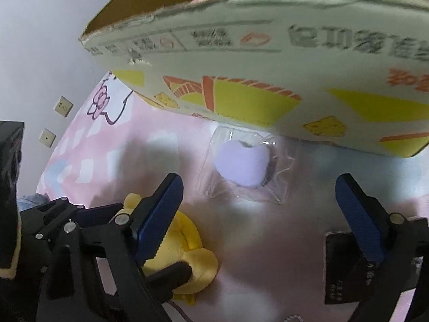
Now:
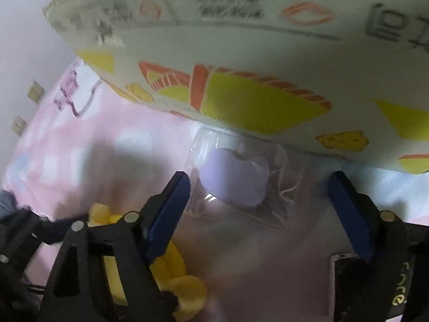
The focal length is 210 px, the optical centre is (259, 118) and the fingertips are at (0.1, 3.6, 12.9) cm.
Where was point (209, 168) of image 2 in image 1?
[223, 158]
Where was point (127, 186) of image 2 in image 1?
[157, 178]
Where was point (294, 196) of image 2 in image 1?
[289, 176]
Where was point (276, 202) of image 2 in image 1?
[274, 183]
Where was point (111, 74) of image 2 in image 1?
[142, 87]
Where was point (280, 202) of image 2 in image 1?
[278, 182]
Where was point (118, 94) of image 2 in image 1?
[148, 103]
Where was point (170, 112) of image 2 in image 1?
[192, 115]
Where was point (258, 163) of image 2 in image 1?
[261, 151]
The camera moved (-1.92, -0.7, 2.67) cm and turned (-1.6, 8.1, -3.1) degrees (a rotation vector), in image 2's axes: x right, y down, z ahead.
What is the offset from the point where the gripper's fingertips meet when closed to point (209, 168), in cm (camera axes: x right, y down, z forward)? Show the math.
Match in image 1: (223, 158)
Lens distortion: small
Corrected for the turn = (223, 158) rotated by (1.6, -8.1, 3.1) degrees = (190, 150)
Disparity in x = 190 − 209 = -19 px
Pixels from centre = 190 − 259 = -69 px
Depth = (focal length × move right − pixels from centre × move ahead) / disparity = (210 × (-1.92) − (-69) × 2.67) / (-19) = (-403.2 − (-184.23)) / (-19) = -218.97 / (-19) = 11.5 cm
Right of the camera = (x − centre x) × depth / focal length = (209 − 259) × 11.5 / 210 = -2.7 cm
Down from the camera = (y − centre y) × depth / focal length = (168 − 118) × 11.5 / 210 = 2.7 cm
Offset = (right, down, depth) − fingertips = (-2.7, 2.7, 11.5) − (0.1, 3.6, 12.9) = (-2.8, -0.9, -1.4) cm
Between the fingers? maybe
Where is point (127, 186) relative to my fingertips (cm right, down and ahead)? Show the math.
Match in image 1: (157, 178)
Lens distortion: too large to triangulate
Depth ≈ 12.5 cm
Right of the camera ≈ -9.6 cm
Down from the camera ≈ 4.9 cm
Offset = (right, down, depth) − fingertips = (-9.6, 4.9, 12.5) − (0.1, 3.6, 12.9) = (-9.7, 1.3, -0.4) cm
Between the fingers? no
